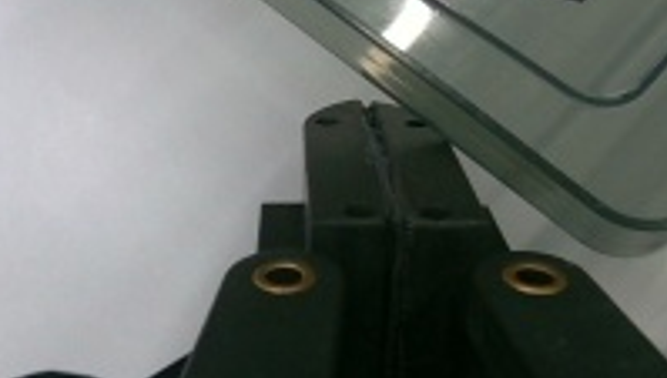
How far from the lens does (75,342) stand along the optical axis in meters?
0.113

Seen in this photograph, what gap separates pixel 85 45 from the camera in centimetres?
13.7

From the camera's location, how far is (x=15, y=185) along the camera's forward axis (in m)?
0.127

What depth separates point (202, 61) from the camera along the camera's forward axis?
0.427ft

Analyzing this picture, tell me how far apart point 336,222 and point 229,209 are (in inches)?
1.42

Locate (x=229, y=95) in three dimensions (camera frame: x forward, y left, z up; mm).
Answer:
(126, 18, 16)

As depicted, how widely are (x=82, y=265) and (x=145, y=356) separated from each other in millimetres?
23

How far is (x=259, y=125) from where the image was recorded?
122 millimetres

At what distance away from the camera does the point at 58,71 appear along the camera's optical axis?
0.136 meters

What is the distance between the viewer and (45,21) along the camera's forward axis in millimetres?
142

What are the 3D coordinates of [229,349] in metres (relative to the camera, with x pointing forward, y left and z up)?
(0.067, 0.010, -0.015)

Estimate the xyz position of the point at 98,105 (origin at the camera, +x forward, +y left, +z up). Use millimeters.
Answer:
(131, 42, 15)

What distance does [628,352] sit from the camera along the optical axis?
0.067 m

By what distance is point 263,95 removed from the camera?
0.125 metres
